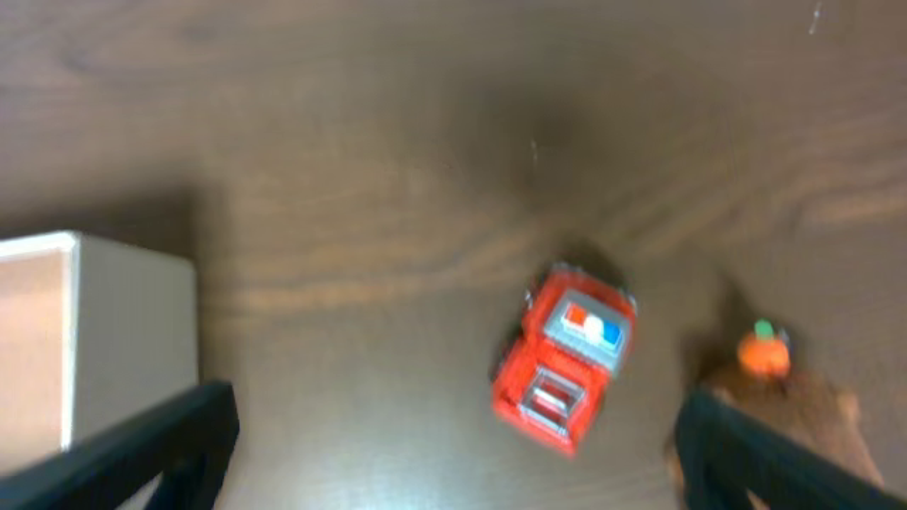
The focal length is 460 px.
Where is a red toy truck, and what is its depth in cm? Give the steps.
Position in the image: (561, 363)
Endpoints: (521, 336), (609, 380)
Span in pixels = sqrt((609 - 521)**2 + (380 - 336)**2) = 98 px
Physical span ~ 5.1 cm
Depth = focal length * physical span / span in pixels = 460 * 5.1 / 98 = 23.9 cm
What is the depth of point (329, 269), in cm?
32.3
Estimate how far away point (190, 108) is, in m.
0.361
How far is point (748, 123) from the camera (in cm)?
31.5
